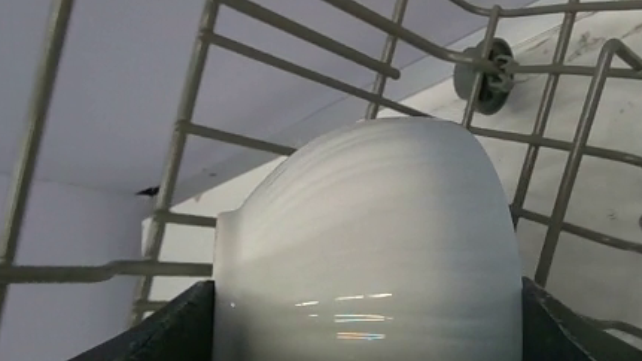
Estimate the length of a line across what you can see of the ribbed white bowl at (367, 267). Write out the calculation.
True size ≈ 6.6 cm
Edges: (216, 320), (519, 320)
Size in pixels = 519 - 216 = 303 px
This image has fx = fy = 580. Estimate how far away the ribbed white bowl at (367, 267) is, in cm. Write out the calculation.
Depth = focal length · true size / size in pixels = 580 · 6.6 / 303 = 12.6 cm
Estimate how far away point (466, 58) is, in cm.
25.5
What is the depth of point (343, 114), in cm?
37.9
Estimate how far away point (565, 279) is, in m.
0.249
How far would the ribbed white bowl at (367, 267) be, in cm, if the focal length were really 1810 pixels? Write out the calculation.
Depth = focal length · true size / size in pixels = 1810 · 6.6 / 303 = 39.4 cm
